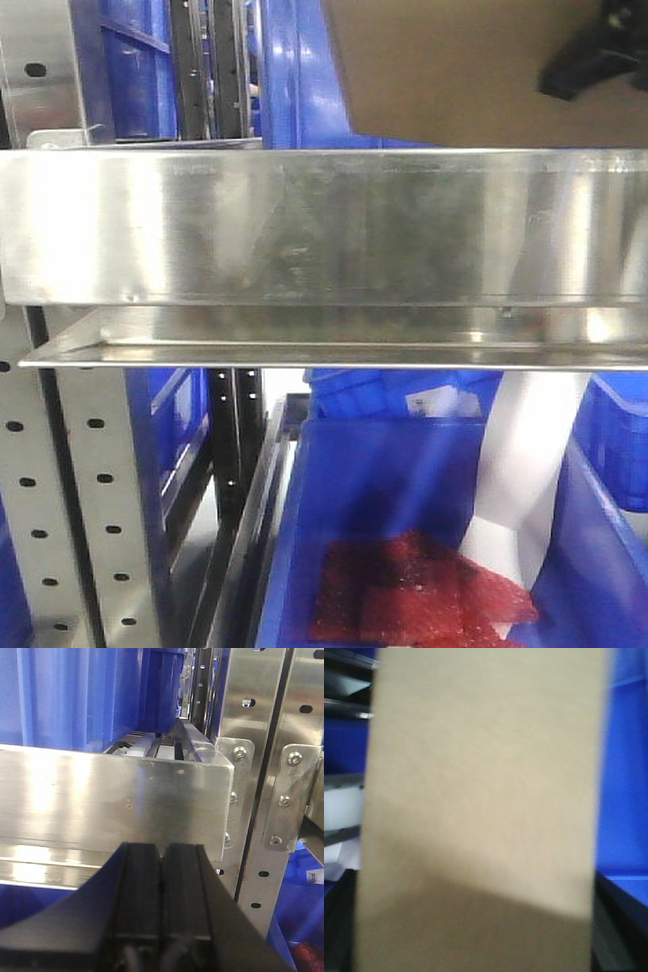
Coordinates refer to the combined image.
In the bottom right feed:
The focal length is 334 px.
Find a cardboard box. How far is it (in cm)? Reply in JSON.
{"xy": [480, 782], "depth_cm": 7.7}
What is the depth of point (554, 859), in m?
0.077
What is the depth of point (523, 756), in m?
0.076
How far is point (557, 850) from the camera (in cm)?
7.7
